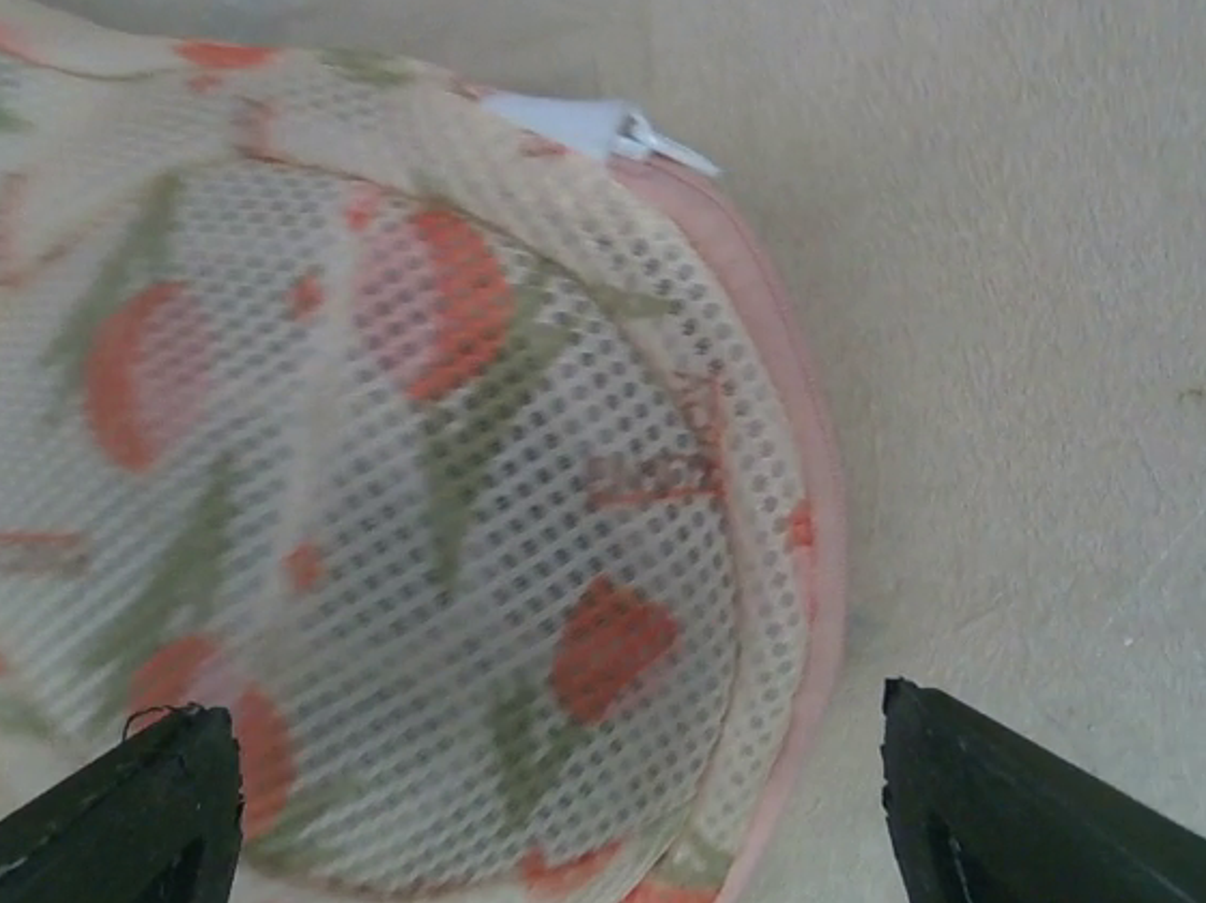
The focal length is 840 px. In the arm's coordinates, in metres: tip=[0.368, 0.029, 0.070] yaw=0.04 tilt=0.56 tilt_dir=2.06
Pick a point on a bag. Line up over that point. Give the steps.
Bag: pixel (351, 398)
Going straight down, the gripper lands at: (599, 698)
Gap right in the image: about -0.031 m
Gap up in the image: about 0.042 m
Image right, in the arm's axes = (cos(yaw), sin(yaw)) = (cos(0.04), sin(0.04)) = (0.999, 0.040)
Image up, in the arm's axes = (-sin(yaw), cos(yaw)) = (-0.040, 0.999)
Move = gap right * image right + gap up * image up = -0.031 * (0.999, 0.040) + 0.042 * (-0.040, 0.999) = (-0.033, 0.041) m
New position = tip + move = (0.368, 0.029) + (-0.033, 0.041) = (0.335, 0.070) m
Length of the move = sqrt((-0.033)^2 + 0.041^2) = 0.053 m
Lined up already (within 0.02 m)? 0.053 >= 0.02, so no
